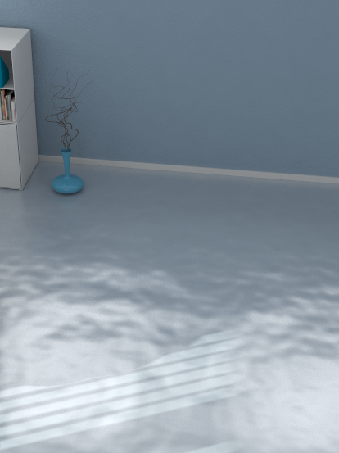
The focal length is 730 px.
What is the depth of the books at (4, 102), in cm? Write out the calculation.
Opposite edges: (3, 89), (5, 119)
Physical size ≈ 23.1 cm
Apparent size = √((5 − 3)² + (119 − 89)²) = 30 px
Distance from the camera = focal length × physical size ÷ apparent size = 730 × 23.1 ÷ 30 = 562.1 cm
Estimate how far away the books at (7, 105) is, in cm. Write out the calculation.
Opposite edges: (7, 90), (7, 120)
Physical size ≈ 23.1 cm
Apparent size = 120 − 90 = 30 px
Distance from the camera = focal length × physical size ÷ apparent size = 730 × 23.1 ÷ 30 = 562.1 cm
